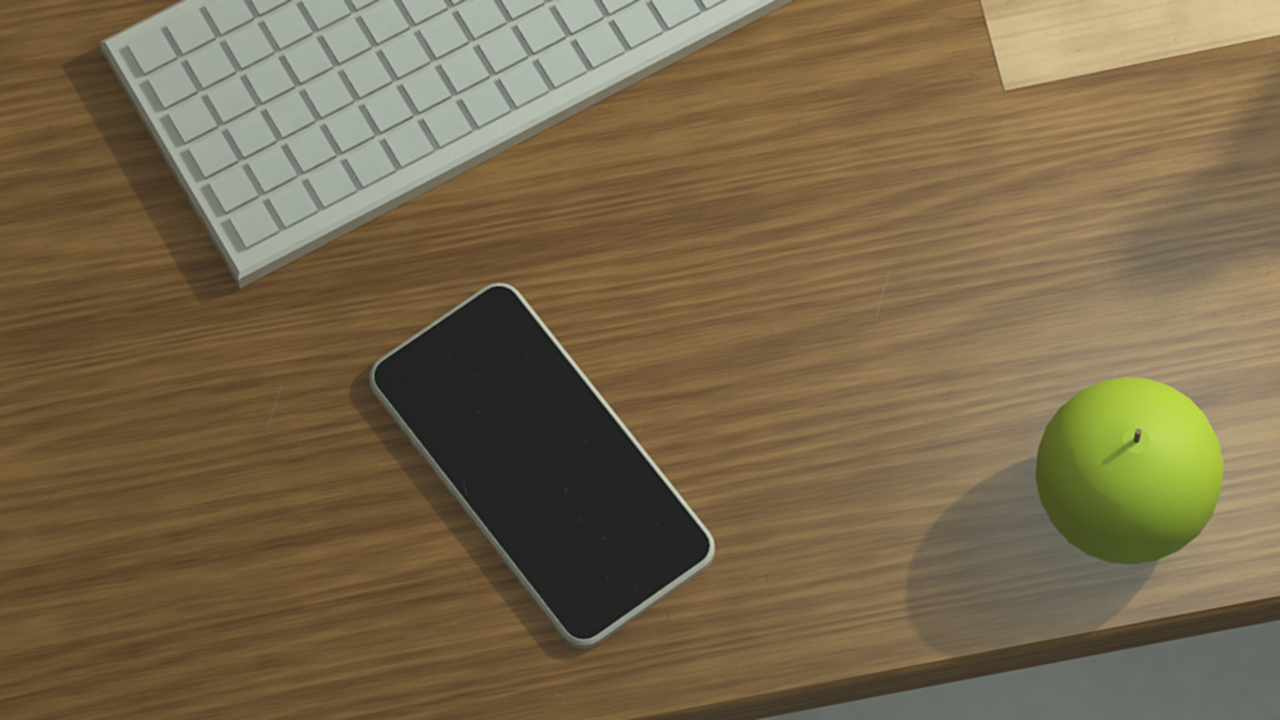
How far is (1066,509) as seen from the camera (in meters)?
2.033

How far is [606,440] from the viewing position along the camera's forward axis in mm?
2092

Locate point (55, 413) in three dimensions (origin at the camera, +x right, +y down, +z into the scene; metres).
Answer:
(-0.250, 0.023, 2.108)

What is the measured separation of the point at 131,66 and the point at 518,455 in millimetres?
248

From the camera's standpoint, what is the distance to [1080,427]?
2.030m

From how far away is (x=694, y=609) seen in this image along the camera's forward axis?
2072 mm

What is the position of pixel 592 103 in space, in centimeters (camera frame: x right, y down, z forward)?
(-2.1, -11.2, 215.5)

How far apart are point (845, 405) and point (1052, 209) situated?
129 millimetres

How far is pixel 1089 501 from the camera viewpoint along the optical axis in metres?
2.023

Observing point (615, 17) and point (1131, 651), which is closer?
point (615, 17)

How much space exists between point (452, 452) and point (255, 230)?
0.131 m

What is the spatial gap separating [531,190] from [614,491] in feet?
0.484

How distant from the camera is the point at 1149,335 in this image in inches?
83.29

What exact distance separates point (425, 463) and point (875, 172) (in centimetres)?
23.6

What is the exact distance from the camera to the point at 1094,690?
2.687 m

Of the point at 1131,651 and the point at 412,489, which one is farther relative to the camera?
the point at 1131,651

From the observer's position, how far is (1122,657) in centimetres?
269.4

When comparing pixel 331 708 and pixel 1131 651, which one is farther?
pixel 1131 651

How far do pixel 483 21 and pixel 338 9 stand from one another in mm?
64

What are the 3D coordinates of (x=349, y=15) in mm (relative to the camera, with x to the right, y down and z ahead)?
(-127, -151, 2160)

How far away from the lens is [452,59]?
2.149m
